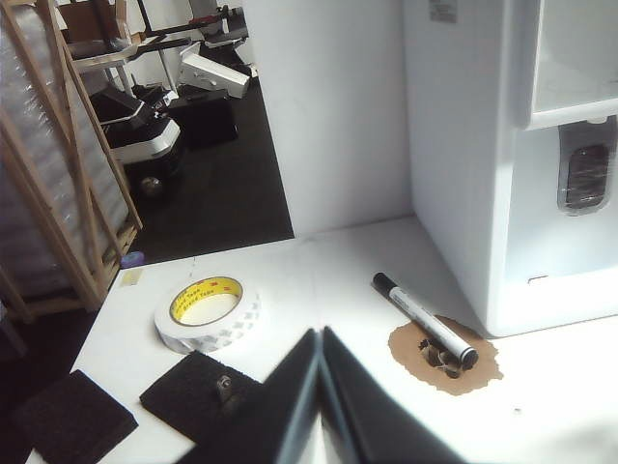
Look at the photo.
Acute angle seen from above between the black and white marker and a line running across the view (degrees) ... 61 degrees
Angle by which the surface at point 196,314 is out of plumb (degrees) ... 87 degrees
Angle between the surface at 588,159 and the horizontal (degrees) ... 80 degrees
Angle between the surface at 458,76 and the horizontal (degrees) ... 88 degrees
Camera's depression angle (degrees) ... 34 degrees
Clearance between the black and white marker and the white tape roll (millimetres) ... 133 mm
